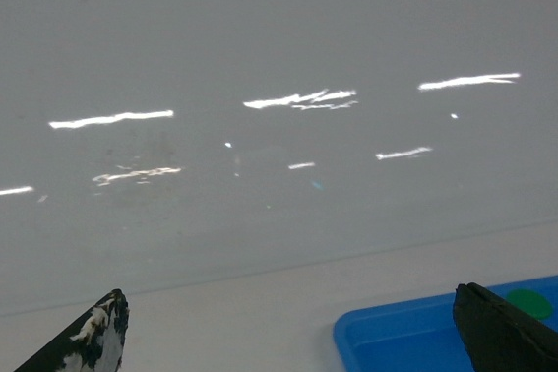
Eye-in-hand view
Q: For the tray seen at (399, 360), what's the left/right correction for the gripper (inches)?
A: right 5.5 in
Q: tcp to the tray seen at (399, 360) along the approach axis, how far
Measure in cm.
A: 20.6 cm
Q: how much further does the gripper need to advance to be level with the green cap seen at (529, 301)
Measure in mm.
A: 210 mm
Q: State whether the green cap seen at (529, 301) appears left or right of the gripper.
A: right
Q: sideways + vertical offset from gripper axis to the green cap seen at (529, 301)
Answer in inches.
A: right 10.0 in; down 7.7 in
